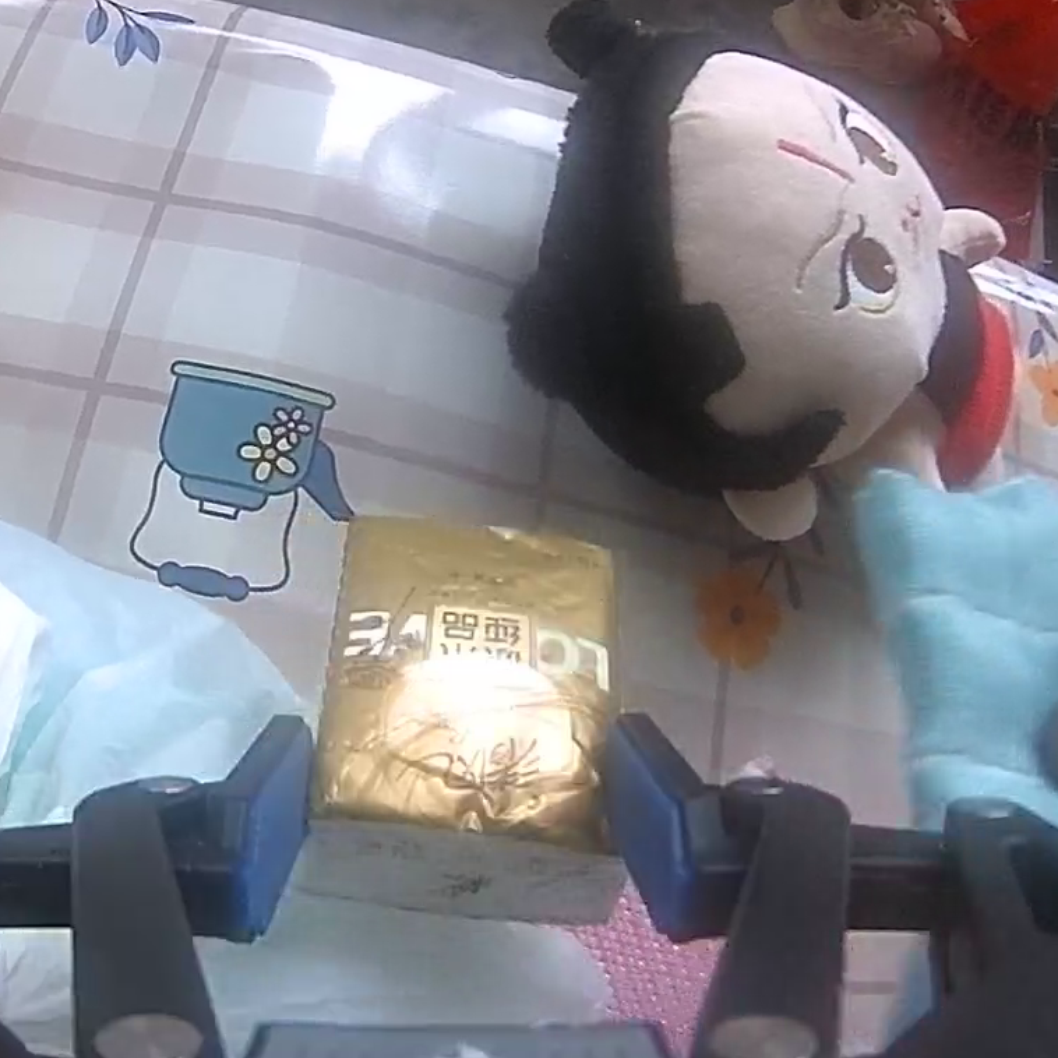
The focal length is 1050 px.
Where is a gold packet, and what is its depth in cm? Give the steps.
Position in the image: (468, 680)
Opposite edges: (457, 911), (502, 529)
Span in pixels = sqrt((502 - 457)^2 + (911 - 529)^2) = 385 px
Actual span: about 5.7 cm
Distance = focal length * actual span / span in pixels = 1050 * 5.7 / 385 = 15.5 cm
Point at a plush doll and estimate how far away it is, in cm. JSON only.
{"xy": [747, 296], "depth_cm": 26.5}
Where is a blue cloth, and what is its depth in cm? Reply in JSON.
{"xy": [988, 586], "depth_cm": 20.1}
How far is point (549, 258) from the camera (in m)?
0.29
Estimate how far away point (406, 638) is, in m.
0.14
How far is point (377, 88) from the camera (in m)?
0.37
